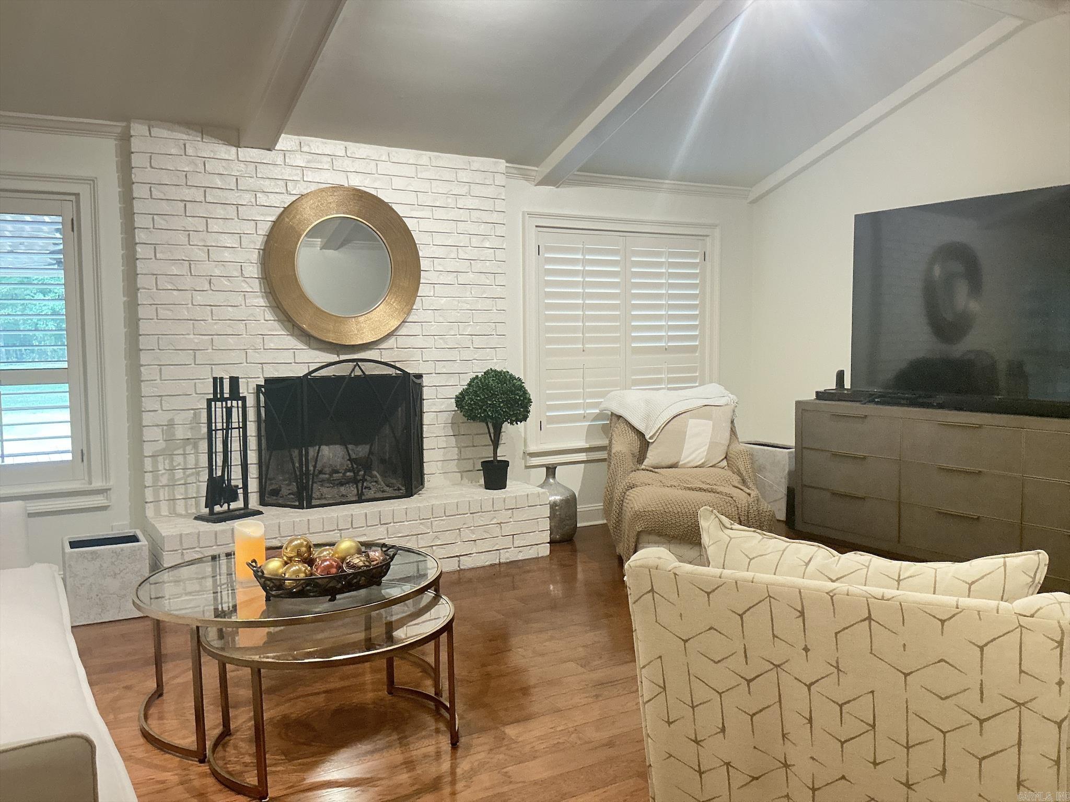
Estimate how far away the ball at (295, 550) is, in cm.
282.2
